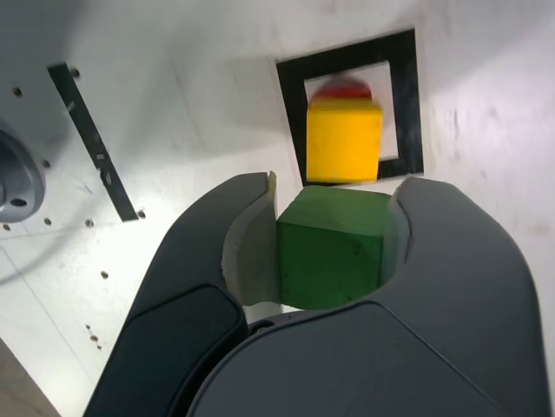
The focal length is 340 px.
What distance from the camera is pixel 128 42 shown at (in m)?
0.262

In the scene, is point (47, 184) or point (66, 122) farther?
point (47, 184)

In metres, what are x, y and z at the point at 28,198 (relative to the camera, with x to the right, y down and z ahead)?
(-0.251, -0.010, 0.336)

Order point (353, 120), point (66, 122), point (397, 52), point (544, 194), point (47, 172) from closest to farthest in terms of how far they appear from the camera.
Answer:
point (353, 120) → point (397, 52) → point (544, 194) → point (66, 122) → point (47, 172)

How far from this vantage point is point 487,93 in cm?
23.5

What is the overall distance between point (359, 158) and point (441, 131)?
0.301ft

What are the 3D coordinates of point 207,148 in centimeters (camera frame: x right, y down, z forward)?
(-6.0, -5.1, 29.0)

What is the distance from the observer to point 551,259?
28.2 cm

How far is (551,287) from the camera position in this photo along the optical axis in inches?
11.58

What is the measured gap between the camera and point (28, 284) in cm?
41.4

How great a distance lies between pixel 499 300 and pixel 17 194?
1.320 ft

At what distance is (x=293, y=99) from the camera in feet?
0.852

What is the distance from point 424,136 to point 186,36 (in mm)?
194

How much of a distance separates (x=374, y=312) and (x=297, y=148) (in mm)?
226

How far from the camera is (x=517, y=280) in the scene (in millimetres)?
63

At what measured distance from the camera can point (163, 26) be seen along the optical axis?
252 millimetres

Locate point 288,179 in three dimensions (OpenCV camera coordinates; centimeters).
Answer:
(1.0, -2.5, 29.0)

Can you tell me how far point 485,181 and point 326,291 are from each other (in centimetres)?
21.2

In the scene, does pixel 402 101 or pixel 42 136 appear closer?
pixel 402 101

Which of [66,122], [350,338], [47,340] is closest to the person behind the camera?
[350,338]

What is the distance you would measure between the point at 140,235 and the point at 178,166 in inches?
3.74

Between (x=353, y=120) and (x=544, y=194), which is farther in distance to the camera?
(x=544, y=194)

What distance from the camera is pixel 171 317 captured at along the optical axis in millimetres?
68
